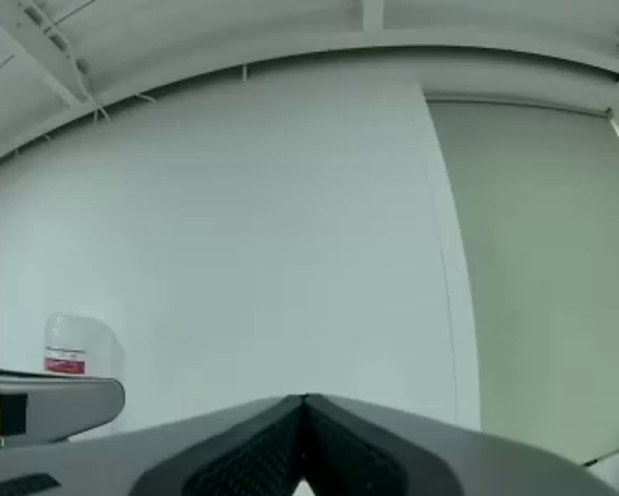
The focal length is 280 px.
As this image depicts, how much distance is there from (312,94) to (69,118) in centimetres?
177.7

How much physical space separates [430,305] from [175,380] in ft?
3.430

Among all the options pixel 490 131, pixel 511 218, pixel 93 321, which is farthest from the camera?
pixel 490 131

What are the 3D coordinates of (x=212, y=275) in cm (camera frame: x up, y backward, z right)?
(-11.6, -112.6, -40.6)

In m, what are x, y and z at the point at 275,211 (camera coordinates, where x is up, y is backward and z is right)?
(0.160, -1.191, -0.147)

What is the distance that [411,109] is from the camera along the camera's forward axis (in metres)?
1.299

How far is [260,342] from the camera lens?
101.5 cm

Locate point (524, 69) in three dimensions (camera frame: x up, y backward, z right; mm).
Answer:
(1131, -1336, 1363)

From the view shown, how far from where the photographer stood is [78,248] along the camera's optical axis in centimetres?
128.2

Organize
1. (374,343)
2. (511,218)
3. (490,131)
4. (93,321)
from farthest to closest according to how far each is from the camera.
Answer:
(490,131)
(511,218)
(93,321)
(374,343)

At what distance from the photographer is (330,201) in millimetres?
1174

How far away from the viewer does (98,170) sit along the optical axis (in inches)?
57.35

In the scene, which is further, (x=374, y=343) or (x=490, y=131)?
(x=490, y=131)

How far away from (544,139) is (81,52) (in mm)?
2979

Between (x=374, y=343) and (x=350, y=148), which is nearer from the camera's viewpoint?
(x=374, y=343)

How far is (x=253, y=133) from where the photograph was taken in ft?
4.457

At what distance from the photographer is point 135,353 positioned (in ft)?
3.451

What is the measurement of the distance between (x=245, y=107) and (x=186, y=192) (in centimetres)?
58.6

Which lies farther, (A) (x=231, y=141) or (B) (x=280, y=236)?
(A) (x=231, y=141)

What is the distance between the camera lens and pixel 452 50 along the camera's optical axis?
1.417 metres

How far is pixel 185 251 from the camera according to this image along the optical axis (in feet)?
3.873

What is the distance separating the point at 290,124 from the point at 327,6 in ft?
2.518

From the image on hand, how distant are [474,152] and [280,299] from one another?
4.244ft
